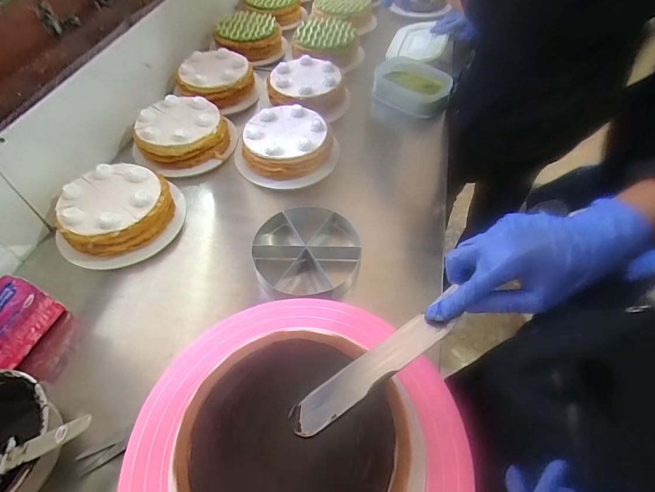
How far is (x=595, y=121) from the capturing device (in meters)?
0.741

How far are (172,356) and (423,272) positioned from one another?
39.5 cm

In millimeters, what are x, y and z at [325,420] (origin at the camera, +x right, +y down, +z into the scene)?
(-2, 132, 276)

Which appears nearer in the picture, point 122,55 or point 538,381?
point 538,381

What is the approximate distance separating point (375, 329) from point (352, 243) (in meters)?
0.241

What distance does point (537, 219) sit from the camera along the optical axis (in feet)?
1.023

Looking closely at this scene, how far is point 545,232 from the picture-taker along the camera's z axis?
0.967 feet

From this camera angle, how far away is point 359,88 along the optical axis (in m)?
0.841

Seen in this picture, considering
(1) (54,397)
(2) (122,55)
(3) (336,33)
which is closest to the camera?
(1) (54,397)

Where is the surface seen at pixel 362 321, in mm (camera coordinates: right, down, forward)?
(38, 81, 391)

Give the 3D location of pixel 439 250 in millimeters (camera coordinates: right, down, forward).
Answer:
(186, 7, 603)

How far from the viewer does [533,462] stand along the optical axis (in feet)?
1.168

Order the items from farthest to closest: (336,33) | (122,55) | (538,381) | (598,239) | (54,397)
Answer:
(336,33) → (122,55) → (54,397) → (538,381) → (598,239)

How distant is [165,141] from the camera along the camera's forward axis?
67.6 centimetres

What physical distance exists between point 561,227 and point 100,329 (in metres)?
0.586

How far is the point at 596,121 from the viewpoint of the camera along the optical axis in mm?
741

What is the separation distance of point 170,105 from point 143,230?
12.28 inches

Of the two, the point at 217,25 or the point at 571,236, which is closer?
the point at 571,236

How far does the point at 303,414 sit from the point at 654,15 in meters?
0.790

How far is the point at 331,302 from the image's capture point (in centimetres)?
40.4

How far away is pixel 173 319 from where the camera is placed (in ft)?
1.724

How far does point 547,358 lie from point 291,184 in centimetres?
48.6
